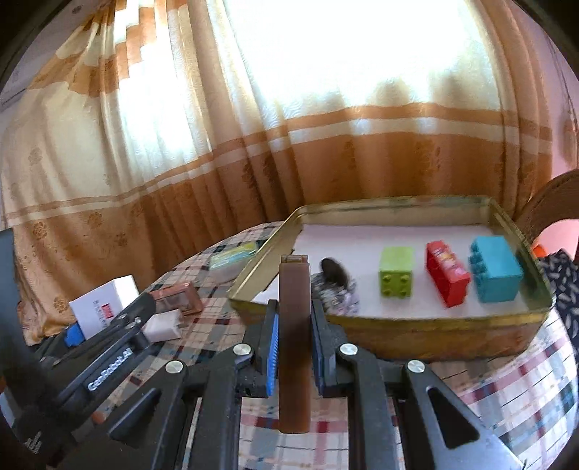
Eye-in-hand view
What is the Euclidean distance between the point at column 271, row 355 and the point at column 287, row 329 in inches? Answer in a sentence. The point at column 271, row 355 and the point at column 287, row 329 sit about 1.0 in from each other.
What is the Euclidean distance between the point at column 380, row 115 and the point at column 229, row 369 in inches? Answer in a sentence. The point at column 380, row 115 and the point at column 229, row 369 sit about 20.2 in from each other.
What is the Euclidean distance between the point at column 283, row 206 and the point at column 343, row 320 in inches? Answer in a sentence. The point at column 283, row 206 and the point at column 343, row 320 sit about 22.2 in from each other.
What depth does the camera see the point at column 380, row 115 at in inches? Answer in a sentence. The point at column 380, row 115 lies at roughly 15.4 in from the camera.
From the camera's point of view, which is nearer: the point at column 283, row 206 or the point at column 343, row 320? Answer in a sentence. Of the point at column 283, row 206 and the point at column 343, row 320, the shallower in depth is the point at column 343, row 320.
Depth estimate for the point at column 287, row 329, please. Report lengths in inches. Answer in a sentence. Relative to the camera, the point at column 287, row 329 sits at a depth of 4.0 in.
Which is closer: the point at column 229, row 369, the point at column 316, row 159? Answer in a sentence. Between the point at column 229, row 369 and the point at column 316, row 159, the lens is nearest to the point at column 229, row 369.
